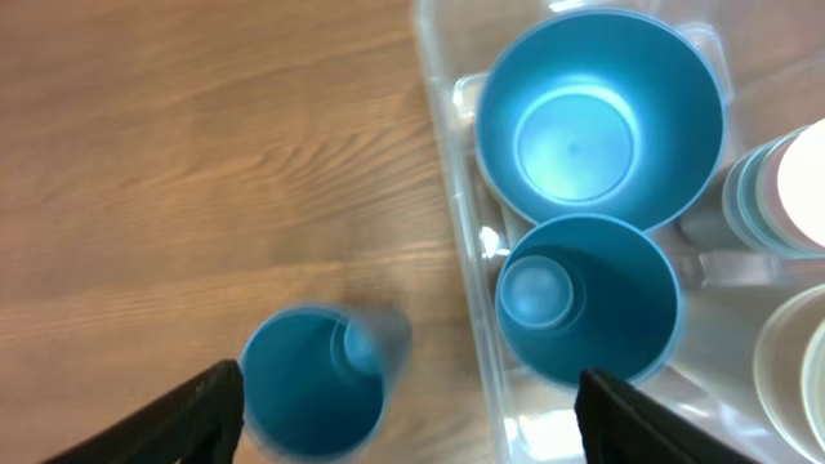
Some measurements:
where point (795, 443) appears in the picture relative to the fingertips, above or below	Below.
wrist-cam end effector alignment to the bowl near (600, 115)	Right by 6 inches, up by 0 inches.
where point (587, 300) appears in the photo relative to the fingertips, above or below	Above.
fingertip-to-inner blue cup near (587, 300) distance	12 inches.
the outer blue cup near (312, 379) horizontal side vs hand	Left.
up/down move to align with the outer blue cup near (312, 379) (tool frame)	Down by 7 inches.
